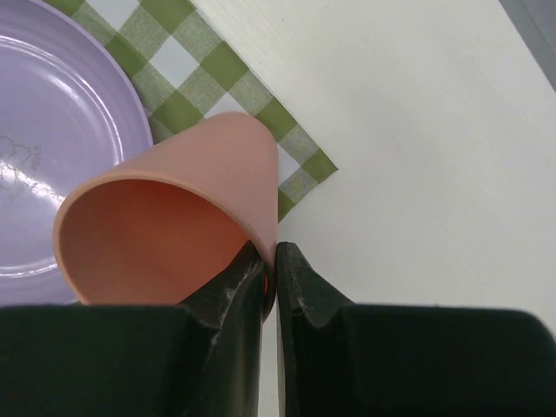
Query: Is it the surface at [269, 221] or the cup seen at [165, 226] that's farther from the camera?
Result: The cup seen at [165, 226]
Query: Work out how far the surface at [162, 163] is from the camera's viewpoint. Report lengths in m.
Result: 0.126 m
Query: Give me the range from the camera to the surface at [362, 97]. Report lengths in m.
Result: 0.267 m
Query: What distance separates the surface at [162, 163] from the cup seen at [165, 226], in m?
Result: 0.067 m
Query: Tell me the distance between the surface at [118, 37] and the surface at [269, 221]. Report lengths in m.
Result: 0.171 m
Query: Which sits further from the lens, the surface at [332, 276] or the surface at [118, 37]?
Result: The surface at [332, 276]
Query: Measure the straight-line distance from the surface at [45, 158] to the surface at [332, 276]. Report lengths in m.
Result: 0.227 m
